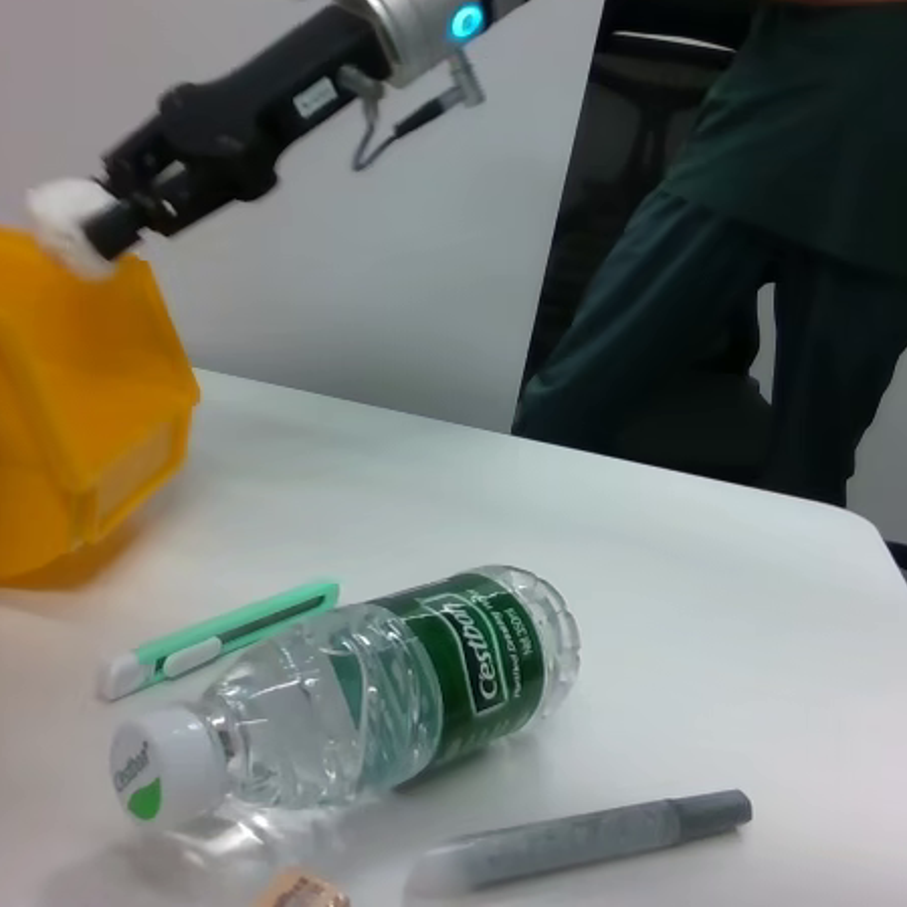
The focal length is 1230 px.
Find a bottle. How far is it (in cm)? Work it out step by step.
Location: (380, 689)
Edge pixels: (312, 618), (377, 791)
Span in the image = √((377 − 312)² + (791 − 618)²) = 185 px
Actual span ≈ 5.7 cm
Depth = focal length × actual span ÷ span in the image = 1230 × 5.7 ÷ 185 = 37.9 cm
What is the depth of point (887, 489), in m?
2.692
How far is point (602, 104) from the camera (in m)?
2.283
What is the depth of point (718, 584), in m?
0.628
